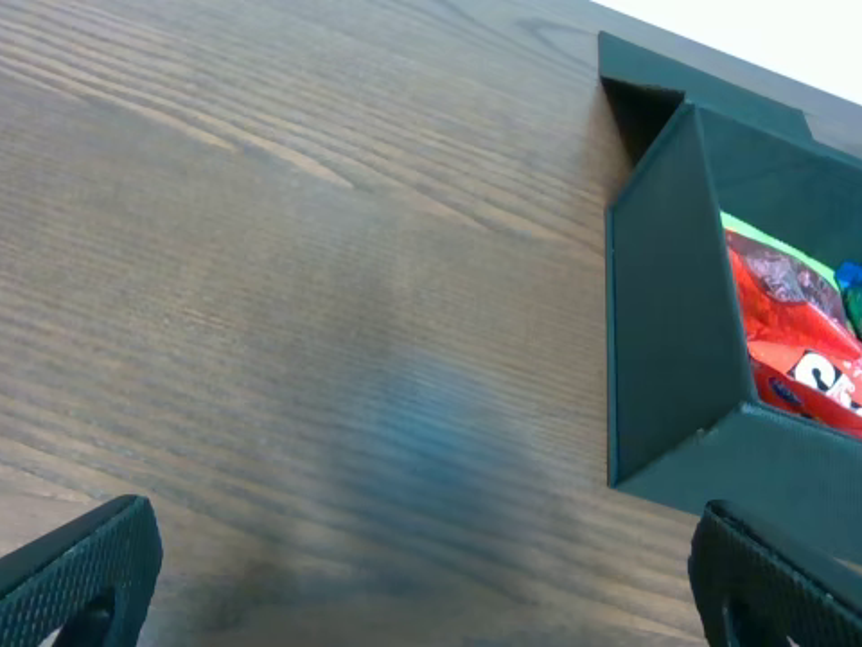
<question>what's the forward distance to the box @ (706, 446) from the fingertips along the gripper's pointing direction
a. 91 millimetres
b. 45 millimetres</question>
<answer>a.</answer>
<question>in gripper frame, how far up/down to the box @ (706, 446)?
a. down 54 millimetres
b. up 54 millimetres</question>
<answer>a.</answer>
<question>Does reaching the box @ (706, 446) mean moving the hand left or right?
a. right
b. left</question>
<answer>a.</answer>
